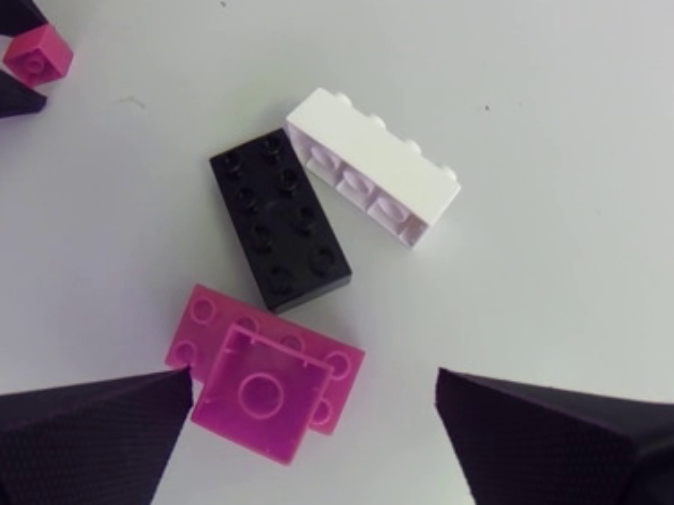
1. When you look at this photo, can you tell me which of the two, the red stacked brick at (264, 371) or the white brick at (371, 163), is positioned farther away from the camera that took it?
The white brick is further away.
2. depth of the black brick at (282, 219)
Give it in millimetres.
Maybe 142 mm.
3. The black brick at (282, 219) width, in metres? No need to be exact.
Around 0.03 m across.
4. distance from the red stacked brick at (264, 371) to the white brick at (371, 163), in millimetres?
Around 75 mm.
